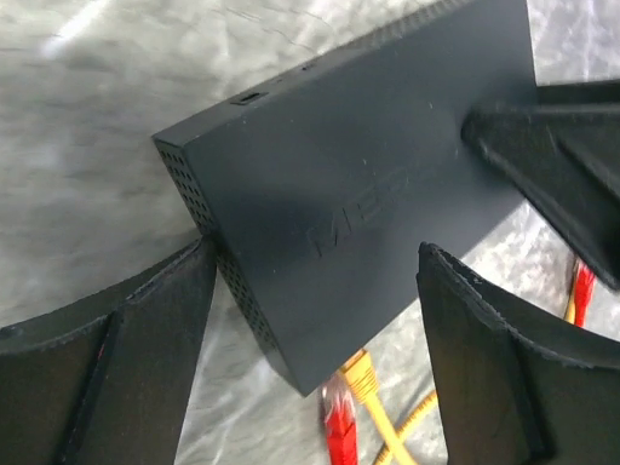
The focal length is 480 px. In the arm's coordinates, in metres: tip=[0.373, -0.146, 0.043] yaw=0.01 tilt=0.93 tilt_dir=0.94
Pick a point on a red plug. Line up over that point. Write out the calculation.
Red plug: at (338, 400)
Going straight down, the gripper lands at: (307, 247)
Gap right in the picture ~ 0.035 m
Gap up in the picture ~ -0.083 m
Picture right, in the arm's axes = (cos(yaw), sin(yaw)) = (cos(0.01), sin(0.01)) = (1.000, 0.010)
Picture up, in the arm's axes = (-sin(yaw), cos(yaw)) = (-0.010, 1.000)
Move = gap right * picture right + gap up * picture up = 0.035 * (1.000, 0.010) + (-0.083) * (-0.010, 1.000) = (0.036, -0.083) m
New position = tip + move = (0.373, -0.146) + (0.036, -0.083) = (0.409, -0.229) m
Distance to move = sqrt(0.036**2 + (-0.083)**2) = 0.090 m
Already lined up (within 0.02 m)? 0.090 >= 0.02, so no
